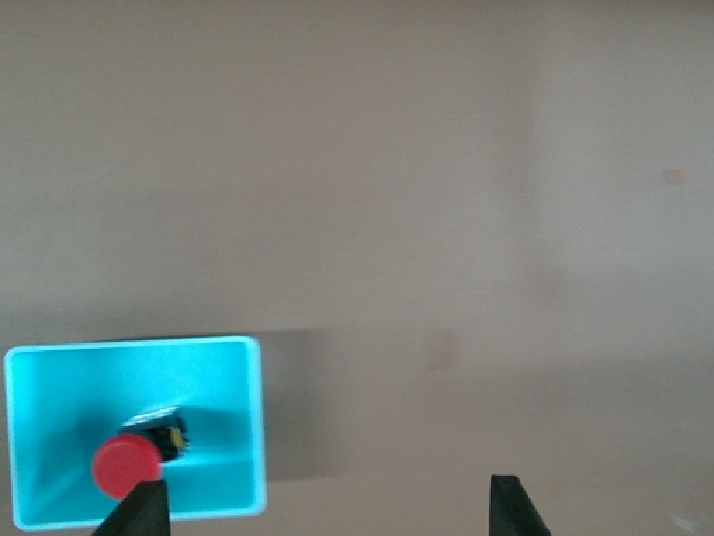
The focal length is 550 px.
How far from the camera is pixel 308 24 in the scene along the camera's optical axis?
40.1 centimetres

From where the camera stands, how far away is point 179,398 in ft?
1.289

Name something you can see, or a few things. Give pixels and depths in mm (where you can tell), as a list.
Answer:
- blue box [250, 405]
- red button [127, 463]: 314 mm

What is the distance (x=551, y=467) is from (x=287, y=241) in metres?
0.266

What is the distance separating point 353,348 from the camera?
1.319ft

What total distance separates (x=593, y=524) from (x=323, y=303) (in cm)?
27.4

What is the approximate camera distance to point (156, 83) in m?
0.392

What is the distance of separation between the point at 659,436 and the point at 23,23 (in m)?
0.562

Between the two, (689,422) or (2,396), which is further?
(689,422)

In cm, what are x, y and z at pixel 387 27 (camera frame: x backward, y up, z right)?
(-40.5, 17.7, 2.2)

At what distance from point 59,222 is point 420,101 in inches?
10.77

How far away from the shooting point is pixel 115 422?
0.389m

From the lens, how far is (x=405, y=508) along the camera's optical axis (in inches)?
15.91

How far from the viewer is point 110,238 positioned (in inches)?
15.33

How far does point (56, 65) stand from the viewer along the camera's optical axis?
0.387 meters

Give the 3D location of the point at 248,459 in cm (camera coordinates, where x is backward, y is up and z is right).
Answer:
(-39.3, -13.9, -7.9)

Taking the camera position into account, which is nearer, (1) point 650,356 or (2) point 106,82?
(2) point 106,82
